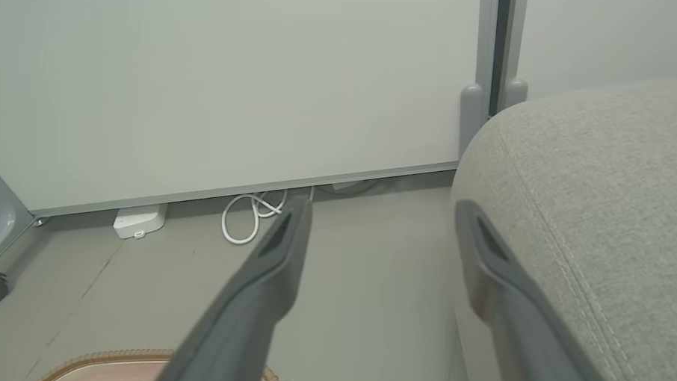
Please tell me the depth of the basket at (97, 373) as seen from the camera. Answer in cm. 43.5
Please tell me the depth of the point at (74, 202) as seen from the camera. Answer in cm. 83.5
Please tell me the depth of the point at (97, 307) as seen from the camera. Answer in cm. 70.3
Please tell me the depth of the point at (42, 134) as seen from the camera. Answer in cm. 73.0
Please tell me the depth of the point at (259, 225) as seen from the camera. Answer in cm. 80.0
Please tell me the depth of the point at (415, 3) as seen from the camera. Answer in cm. 55.5
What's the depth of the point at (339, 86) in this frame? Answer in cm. 64.5
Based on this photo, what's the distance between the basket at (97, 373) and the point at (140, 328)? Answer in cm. 22.4
